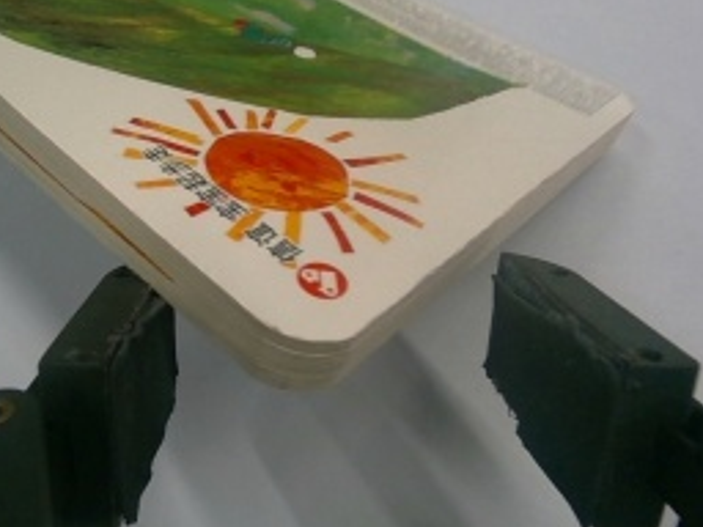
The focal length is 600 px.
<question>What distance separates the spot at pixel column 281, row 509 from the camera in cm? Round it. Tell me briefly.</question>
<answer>I'd say 11 centimeters.</answer>
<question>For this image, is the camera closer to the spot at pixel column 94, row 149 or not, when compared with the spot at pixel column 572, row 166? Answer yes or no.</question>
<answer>Yes</answer>
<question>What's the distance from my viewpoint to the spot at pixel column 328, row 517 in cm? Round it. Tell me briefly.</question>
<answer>Somewhere near 11 centimeters.</answer>
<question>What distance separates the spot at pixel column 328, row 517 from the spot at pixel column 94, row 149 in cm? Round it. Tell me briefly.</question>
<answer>8 centimeters or so.</answer>
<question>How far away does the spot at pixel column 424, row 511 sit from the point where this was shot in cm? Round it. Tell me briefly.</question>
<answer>I'd say 11 centimeters.</answer>
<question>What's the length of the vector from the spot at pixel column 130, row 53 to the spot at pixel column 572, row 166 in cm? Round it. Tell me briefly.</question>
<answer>About 9 centimeters, straight-line.</answer>
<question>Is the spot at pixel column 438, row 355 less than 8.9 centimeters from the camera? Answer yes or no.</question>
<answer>No</answer>
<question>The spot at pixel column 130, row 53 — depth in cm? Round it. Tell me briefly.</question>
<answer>Depth: 12 centimeters.</answer>
